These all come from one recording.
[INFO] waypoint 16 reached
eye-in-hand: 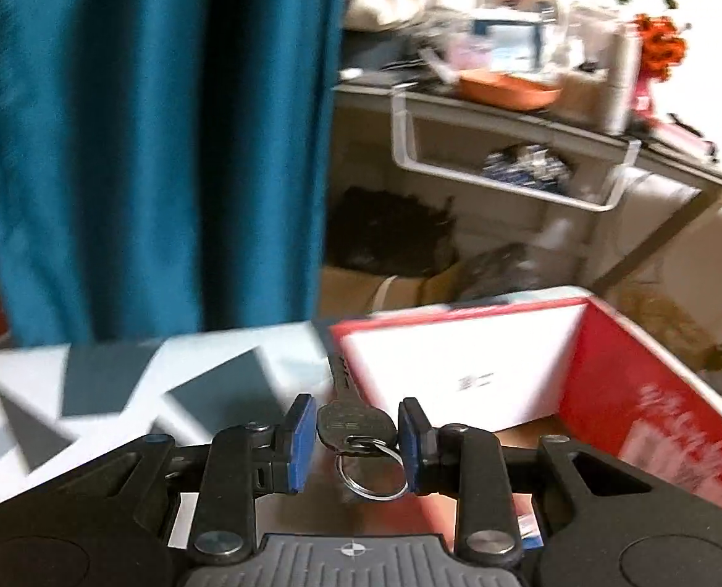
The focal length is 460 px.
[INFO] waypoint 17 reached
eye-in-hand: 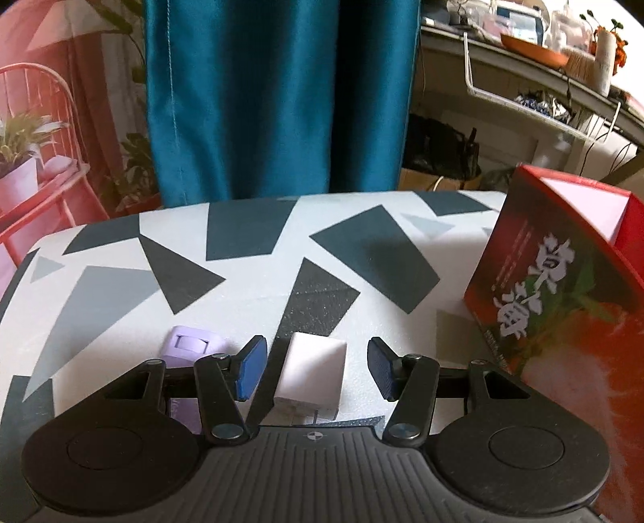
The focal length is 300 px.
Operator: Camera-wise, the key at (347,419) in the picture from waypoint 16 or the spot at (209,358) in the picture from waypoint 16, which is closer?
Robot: The key at (347,419) in the picture from waypoint 16
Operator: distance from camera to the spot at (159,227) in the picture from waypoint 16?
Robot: 416 mm
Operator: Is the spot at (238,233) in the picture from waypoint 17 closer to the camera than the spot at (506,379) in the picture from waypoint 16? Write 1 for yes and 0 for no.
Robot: 1
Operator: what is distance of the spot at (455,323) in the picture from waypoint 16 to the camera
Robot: 319 mm
